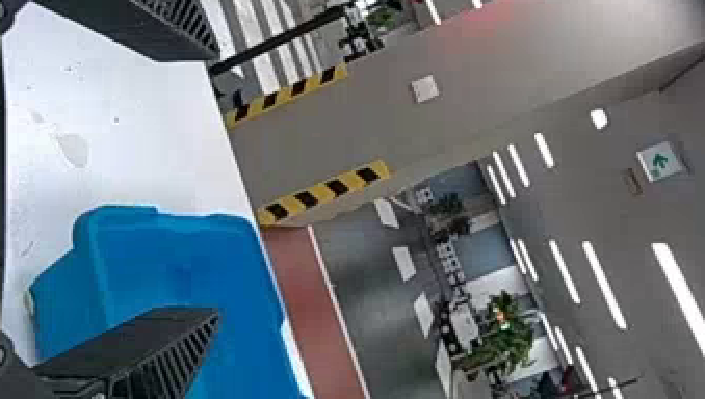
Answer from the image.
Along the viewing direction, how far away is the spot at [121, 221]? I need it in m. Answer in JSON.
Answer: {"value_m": 0.32}
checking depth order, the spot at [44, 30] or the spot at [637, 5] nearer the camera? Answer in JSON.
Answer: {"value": "spot at [44, 30]"}
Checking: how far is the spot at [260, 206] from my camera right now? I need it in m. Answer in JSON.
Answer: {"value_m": 2.66}
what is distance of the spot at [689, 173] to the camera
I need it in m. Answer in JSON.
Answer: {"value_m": 2.98}
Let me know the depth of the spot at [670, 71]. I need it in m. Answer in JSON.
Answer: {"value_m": 2.50}
